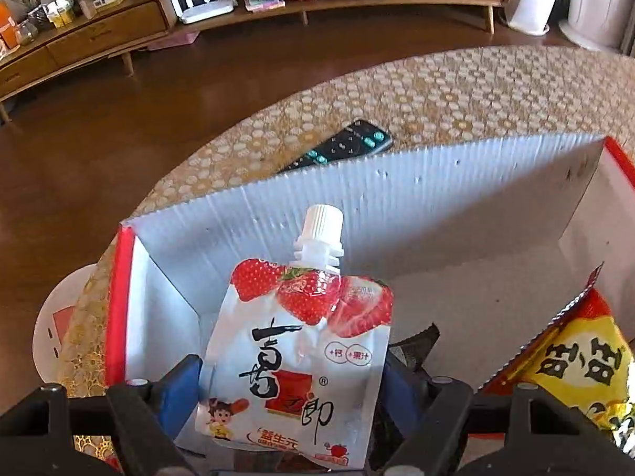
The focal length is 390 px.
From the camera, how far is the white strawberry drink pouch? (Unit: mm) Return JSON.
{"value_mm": 131}
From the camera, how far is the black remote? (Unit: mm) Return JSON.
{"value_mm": 314}
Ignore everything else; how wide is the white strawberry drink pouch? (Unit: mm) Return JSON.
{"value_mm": 61}
